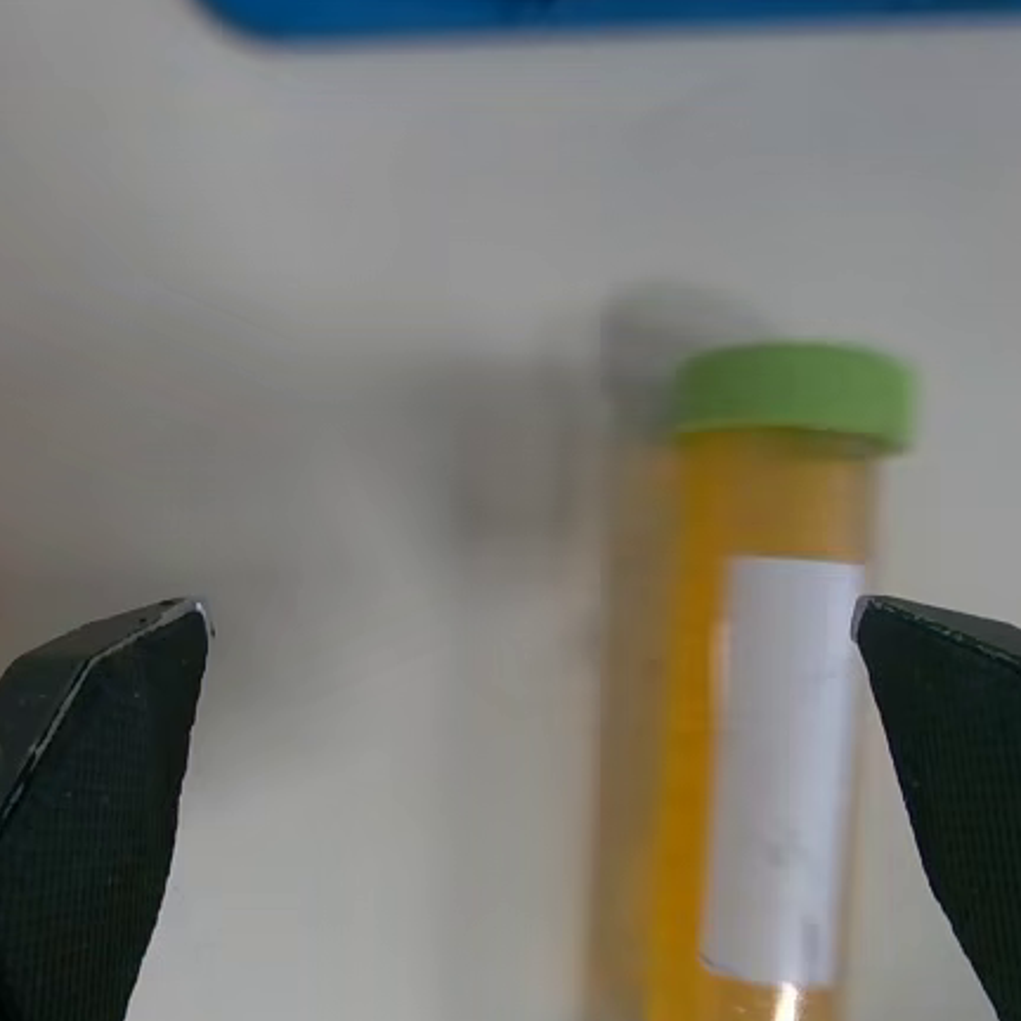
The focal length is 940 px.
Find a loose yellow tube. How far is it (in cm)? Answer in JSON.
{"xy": [750, 736], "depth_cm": 12.8}
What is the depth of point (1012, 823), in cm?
7.4
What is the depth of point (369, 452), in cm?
14.1
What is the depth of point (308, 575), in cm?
13.7
